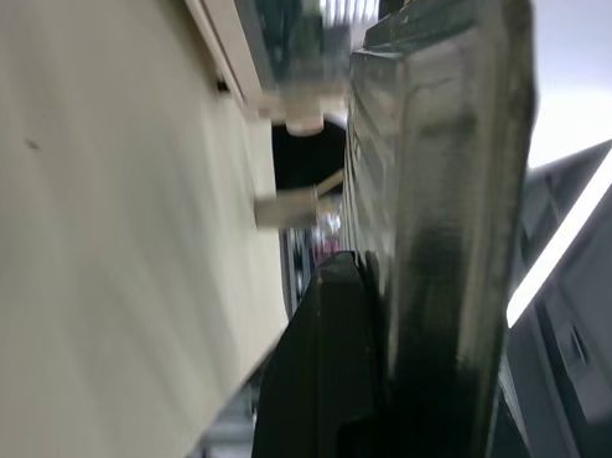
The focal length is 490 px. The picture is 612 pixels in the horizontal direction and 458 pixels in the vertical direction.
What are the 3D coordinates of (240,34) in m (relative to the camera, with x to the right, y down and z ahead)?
(-0.047, -0.142, 0.354)

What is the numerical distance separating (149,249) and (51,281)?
0.258 feet

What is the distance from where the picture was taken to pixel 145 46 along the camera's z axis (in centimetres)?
26.0

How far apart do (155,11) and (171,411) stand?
221mm

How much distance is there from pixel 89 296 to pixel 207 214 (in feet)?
0.517

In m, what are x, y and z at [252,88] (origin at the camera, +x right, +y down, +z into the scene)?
(-0.047, -0.123, 0.428)

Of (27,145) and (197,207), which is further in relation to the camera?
(197,207)

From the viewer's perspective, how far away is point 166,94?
0.284m

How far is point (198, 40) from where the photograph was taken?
34.8 centimetres

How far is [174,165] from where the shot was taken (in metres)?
0.290

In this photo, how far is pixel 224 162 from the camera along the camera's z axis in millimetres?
403

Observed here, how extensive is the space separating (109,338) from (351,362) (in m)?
0.172

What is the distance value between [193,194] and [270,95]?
165 millimetres

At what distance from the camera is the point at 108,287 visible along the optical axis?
210 millimetres

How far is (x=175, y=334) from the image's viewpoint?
0.277 m

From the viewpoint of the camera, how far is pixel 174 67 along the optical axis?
29.7 centimetres

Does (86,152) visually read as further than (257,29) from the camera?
No

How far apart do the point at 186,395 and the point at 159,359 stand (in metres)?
0.047

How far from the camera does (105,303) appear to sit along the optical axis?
0.678 ft

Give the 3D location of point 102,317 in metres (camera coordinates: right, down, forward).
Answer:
(-0.084, 0.037, 0.203)
